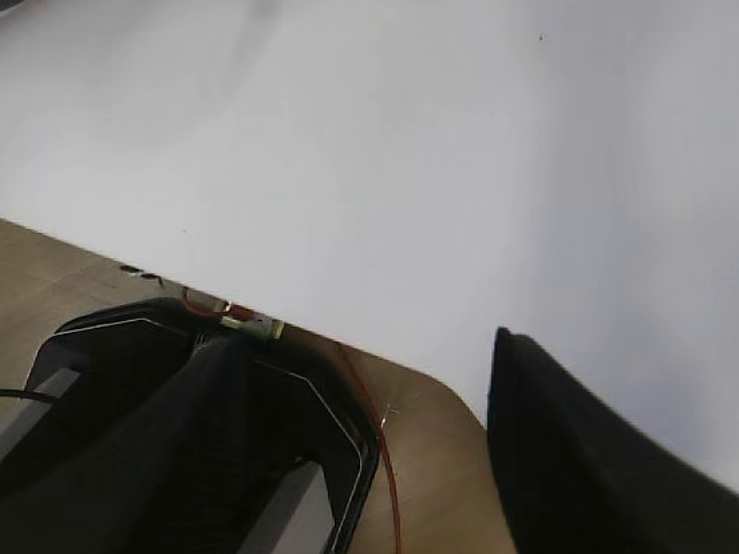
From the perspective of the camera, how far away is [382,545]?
1.230 m

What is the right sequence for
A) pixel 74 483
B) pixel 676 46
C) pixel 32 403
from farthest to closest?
1. pixel 32 403
2. pixel 676 46
3. pixel 74 483

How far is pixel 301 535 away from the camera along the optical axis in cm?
95.7

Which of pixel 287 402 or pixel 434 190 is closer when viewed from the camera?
pixel 434 190

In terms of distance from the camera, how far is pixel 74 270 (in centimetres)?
120.6

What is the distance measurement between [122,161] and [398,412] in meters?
0.926

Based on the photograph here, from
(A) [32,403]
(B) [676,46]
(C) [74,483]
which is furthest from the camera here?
(A) [32,403]

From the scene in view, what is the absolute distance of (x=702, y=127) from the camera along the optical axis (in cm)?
34.1

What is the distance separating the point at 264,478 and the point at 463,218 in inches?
28.37

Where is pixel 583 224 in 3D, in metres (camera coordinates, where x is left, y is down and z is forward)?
(-0.113, -0.028, 0.348)

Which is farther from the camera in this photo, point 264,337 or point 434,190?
point 264,337

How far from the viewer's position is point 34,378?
3.554 feet

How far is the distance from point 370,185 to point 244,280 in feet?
0.286

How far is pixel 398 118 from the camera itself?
0.354 meters

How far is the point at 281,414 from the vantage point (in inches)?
42.56

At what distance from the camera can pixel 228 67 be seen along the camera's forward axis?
14.17 inches

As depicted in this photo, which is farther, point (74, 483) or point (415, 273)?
point (415, 273)

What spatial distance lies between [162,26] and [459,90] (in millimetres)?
169

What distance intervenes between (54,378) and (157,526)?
1071 millimetres

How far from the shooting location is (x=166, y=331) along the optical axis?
1147 mm

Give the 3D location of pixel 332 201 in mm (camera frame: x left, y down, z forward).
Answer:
(20, -42, 358)

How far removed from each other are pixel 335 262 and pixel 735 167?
21.5 cm

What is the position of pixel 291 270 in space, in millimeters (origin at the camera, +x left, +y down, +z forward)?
(43, -3, 361)
